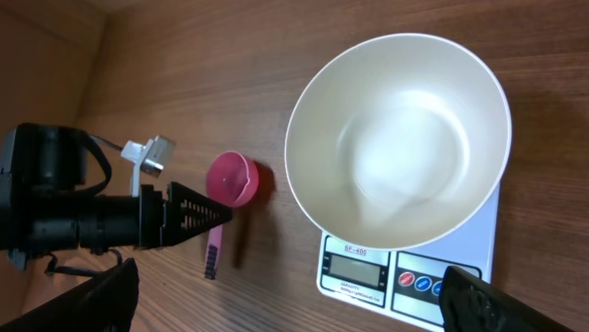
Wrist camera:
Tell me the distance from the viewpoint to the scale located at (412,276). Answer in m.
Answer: 0.29 metres
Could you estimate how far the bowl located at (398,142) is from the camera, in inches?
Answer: 12 inches
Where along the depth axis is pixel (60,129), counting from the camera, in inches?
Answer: 12 inches
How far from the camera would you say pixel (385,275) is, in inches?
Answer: 12 inches
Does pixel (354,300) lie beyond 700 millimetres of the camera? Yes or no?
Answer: No
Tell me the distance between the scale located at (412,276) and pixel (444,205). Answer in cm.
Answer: 7 centimetres
